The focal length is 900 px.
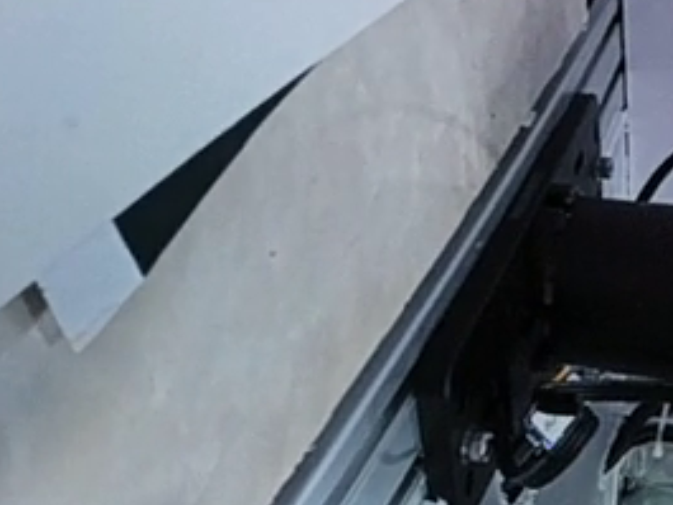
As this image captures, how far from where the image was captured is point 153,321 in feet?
0.473

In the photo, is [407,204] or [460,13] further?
[460,13]

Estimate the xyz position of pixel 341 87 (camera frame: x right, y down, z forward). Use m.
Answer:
(0.001, -0.036, 0.192)

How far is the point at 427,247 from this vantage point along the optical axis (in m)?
0.247

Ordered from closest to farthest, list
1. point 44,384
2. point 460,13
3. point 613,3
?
point 44,384
point 460,13
point 613,3

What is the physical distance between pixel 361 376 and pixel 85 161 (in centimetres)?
11.9

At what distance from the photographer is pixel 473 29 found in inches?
10.37

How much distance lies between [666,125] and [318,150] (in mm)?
373

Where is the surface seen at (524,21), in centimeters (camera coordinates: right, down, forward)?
(6.8, -8.2, 31.1)

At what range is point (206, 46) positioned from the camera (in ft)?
0.462

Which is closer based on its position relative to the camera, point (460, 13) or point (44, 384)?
point (44, 384)

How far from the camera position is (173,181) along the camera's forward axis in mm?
135

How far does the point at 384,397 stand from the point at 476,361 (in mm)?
43

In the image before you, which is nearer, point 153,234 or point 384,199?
point 153,234

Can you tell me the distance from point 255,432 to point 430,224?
9.2 centimetres

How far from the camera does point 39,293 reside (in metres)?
0.121

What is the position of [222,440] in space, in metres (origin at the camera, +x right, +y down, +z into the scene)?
(-0.021, 0.036, 0.166)

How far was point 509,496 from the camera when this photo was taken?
33.7 cm

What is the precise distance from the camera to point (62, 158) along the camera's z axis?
0.114 meters

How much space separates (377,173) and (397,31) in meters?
0.036

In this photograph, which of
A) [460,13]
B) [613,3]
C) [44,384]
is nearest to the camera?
[44,384]

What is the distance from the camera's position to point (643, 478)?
0.701m
